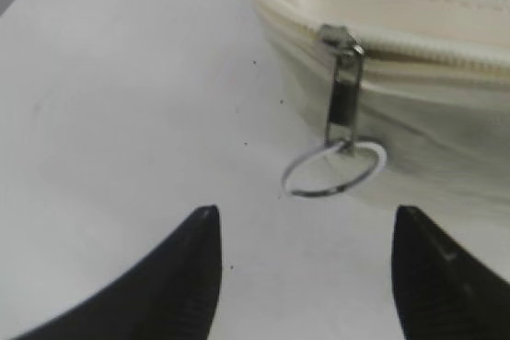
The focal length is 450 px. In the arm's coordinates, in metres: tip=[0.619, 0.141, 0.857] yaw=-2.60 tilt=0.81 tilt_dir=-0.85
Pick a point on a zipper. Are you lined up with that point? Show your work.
Zipper: at (433, 53)
Where the gripper would land if it went straight down: (340, 272)
Offset right in the picture: about 0.033 m
Offset up in the picture: about 0.029 m
Picture right, in the arm's axes = (cos(yaw), sin(yaw)) = (cos(-2.60), sin(-2.60)) = (-0.857, -0.516)
Picture up, in the arm's axes = (-sin(yaw), cos(yaw)) = (0.516, -0.857)
Move = offset right * picture right + offset up * picture up = 0.033 * (-0.857, -0.516) + 0.029 * (0.516, -0.857) = (-0.013, -0.042) m
Goal = tip + move = (0.619, 0.141) + (-0.013, -0.042) = (0.606, 0.099) m
Length of the move = sqrt((-0.013)^2 + (-0.042)^2) = 0.044 m
Lined up (within 0.02 m)? 0.044 >= 0.02, so no
